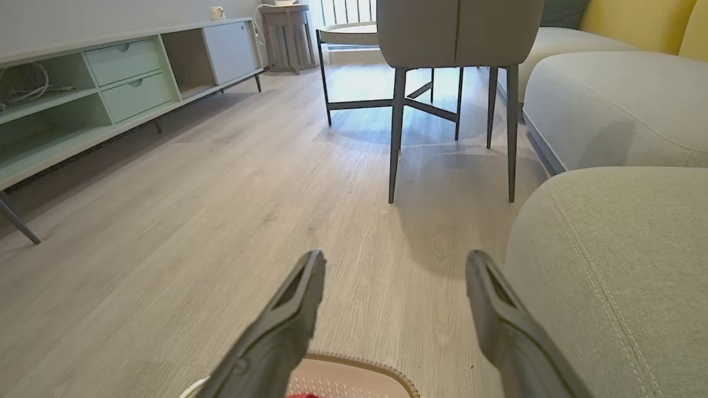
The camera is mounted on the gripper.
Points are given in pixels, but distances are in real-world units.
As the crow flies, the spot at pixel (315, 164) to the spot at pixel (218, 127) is 0.91 metres.
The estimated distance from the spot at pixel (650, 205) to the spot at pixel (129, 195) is 1.62 metres.
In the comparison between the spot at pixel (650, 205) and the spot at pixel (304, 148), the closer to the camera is the spot at pixel (650, 205).
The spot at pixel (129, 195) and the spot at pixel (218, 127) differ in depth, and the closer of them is the spot at pixel (129, 195).
